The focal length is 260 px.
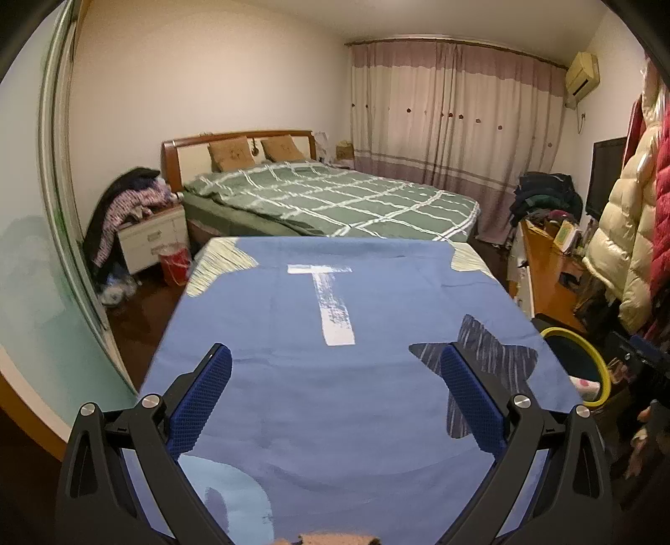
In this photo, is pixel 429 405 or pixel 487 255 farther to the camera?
pixel 487 255

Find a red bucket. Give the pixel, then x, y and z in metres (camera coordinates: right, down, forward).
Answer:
[176, 262], at (-1.141, -0.100, 1.639)

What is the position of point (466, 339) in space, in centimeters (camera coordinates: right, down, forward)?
(20.0, 9.4, 33.9)

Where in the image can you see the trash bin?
[586,365]

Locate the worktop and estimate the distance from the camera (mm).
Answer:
(327,403), 253 mm

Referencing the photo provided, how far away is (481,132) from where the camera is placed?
2320mm

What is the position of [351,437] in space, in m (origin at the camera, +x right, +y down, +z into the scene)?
(0.019, 0.159, 0.219)

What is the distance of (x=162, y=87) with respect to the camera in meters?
1.396

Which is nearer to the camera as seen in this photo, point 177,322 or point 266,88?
point 177,322

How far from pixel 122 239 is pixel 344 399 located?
192.1 cm

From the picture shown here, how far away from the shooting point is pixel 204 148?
1958 mm

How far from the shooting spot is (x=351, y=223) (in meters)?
1.250

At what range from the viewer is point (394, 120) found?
2.902 m

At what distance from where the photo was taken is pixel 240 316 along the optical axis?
36.2cm

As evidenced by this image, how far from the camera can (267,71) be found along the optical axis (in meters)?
2.107

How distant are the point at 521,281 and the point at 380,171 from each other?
105.09 inches

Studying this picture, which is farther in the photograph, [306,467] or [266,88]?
[266,88]

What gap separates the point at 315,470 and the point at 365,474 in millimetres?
47

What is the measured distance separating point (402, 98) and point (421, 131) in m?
0.535

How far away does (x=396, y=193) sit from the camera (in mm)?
1926
